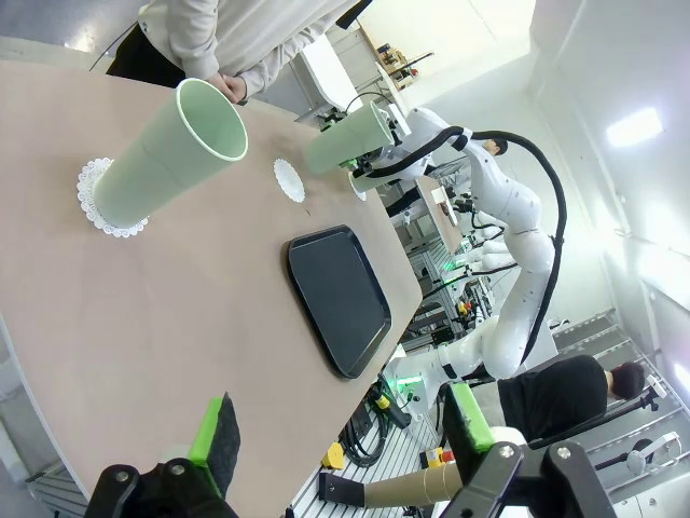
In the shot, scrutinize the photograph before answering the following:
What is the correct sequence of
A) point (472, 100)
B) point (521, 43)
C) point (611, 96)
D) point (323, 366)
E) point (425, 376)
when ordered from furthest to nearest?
point (472, 100), point (521, 43), point (611, 96), point (425, 376), point (323, 366)

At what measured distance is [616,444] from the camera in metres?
2.78

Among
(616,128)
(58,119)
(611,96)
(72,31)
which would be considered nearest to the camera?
(58,119)

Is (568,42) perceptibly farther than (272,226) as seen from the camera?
Yes

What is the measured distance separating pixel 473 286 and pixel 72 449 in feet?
10.92

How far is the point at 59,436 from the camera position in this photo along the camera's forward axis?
228 mm

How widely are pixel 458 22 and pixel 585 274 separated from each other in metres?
3.91

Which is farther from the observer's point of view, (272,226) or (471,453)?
(272,226)

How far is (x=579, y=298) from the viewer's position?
507.8 cm

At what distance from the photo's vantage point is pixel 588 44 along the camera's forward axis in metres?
2.22

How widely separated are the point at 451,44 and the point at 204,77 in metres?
4.57

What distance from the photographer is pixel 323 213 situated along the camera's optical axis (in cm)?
83.9

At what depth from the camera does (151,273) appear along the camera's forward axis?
1.257 ft

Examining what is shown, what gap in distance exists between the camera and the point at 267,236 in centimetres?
61.4

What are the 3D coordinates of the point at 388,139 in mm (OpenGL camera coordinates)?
(76, 222, -671)

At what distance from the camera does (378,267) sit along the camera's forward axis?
1.02m

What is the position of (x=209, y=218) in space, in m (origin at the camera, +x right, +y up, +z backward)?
(-0.184, 0.061, -0.503)

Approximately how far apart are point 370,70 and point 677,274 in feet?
12.74

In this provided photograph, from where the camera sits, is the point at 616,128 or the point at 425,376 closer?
the point at 425,376

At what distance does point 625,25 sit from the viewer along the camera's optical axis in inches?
63.08

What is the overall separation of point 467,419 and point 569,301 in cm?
604.6

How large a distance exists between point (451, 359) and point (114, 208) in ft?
3.35

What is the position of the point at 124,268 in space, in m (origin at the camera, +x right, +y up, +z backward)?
(-0.225, -0.004, -0.353)
